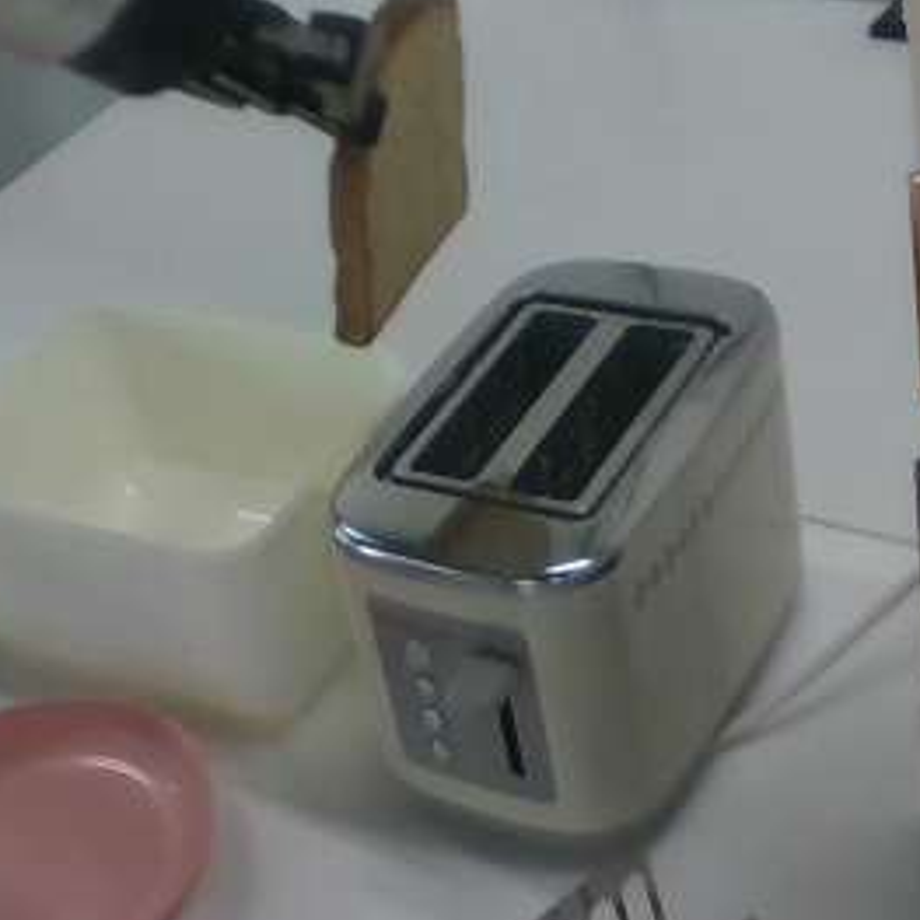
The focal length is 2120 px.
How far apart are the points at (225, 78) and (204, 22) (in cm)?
4.1
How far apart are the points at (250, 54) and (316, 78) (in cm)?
2.7
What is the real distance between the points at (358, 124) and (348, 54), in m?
0.089
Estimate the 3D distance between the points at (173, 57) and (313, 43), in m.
0.055
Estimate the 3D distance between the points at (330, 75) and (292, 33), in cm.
2.2
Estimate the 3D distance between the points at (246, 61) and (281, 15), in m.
0.023
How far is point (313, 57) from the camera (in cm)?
79.7
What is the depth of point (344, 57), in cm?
78.9
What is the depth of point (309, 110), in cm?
85.0
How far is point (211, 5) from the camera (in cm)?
77.0
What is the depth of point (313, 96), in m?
0.846
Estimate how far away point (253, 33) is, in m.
0.791
